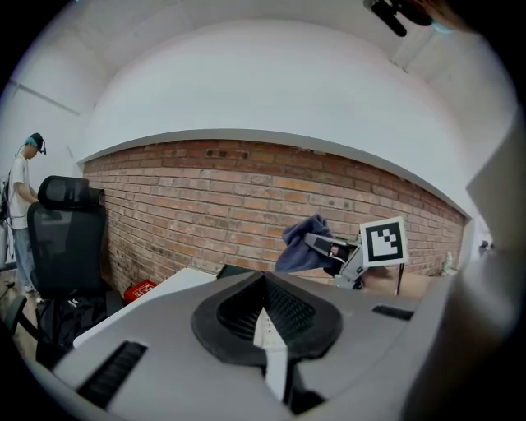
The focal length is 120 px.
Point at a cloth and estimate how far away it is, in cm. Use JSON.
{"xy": [303, 246], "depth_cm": 26.5}
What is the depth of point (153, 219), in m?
0.618
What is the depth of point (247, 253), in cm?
58.1
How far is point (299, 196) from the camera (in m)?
0.570
